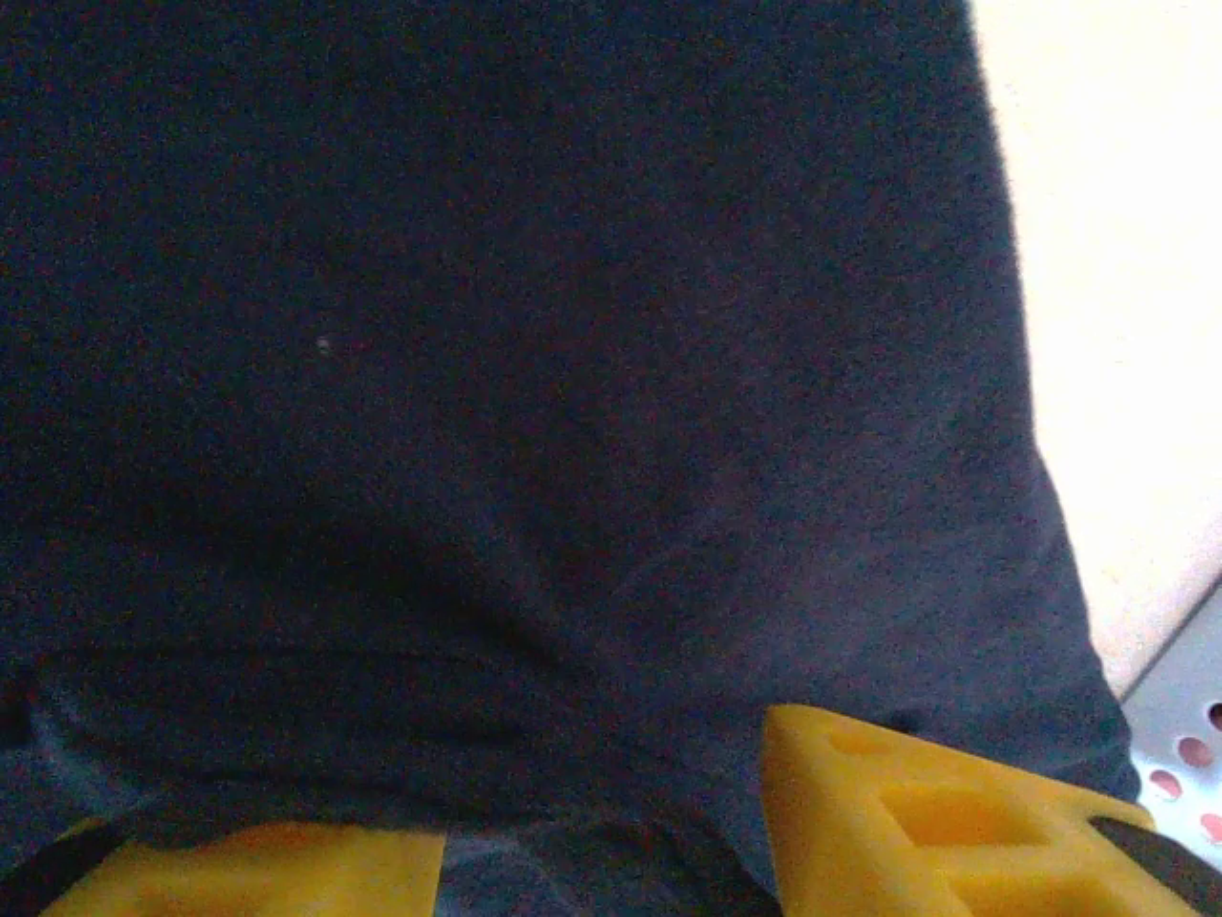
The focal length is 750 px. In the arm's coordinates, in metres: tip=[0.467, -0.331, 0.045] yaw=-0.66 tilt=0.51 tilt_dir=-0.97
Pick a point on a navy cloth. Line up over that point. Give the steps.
Navy cloth: at (562, 348)
Spot straight below the gripper: (606, 744)
Offset right in the image ≈ 0.004 m
Offset up in the image ≈ 0.046 m
Image right, in the arm's axes = (cos(yaw), sin(yaw)) = (cos(-0.66), sin(-0.66)) = (0.790, -0.613)
Image up, in the arm's axes = (-sin(yaw), cos(yaw)) = (0.613, 0.790)
Move = offset right · image right + offset up · image up = 0.004 · (0.790, -0.613) + 0.046 · (0.613, 0.790) = (0.031, 0.034) m
Target = tip + move = (0.467, -0.331) + (0.031, 0.034) = (0.498, -0.297) m
Distance to move = √(0.031² + 0.034²) = 0.046 m
Lined up already (within 0.02 m)? 0.046 ≥ 0.02, so no
